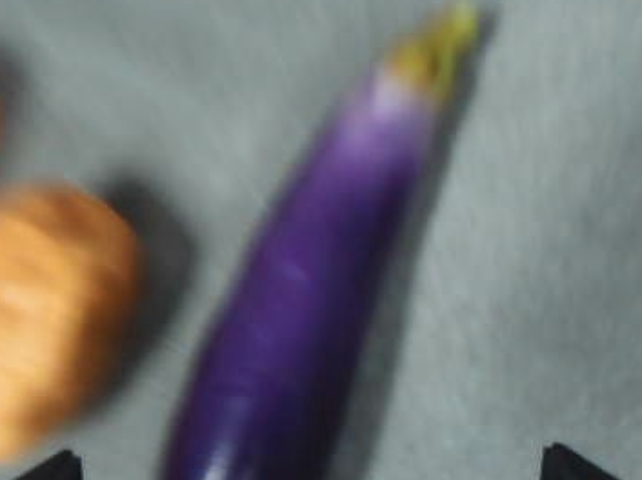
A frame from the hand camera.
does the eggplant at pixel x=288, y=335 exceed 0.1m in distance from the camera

Yes.

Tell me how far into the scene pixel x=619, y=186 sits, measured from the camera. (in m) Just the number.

0.252

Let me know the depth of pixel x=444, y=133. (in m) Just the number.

0.269

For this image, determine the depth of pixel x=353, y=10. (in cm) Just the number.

28.3

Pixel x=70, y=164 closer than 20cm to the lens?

No.

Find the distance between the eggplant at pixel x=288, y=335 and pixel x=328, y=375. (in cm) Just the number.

1.7

